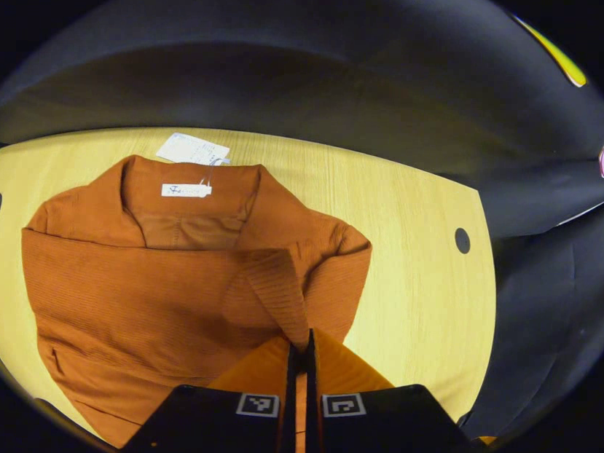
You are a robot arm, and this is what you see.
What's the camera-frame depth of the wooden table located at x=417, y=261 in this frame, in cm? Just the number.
29

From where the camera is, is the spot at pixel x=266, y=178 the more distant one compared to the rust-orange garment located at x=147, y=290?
Yes.

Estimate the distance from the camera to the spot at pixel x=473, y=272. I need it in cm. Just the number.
32

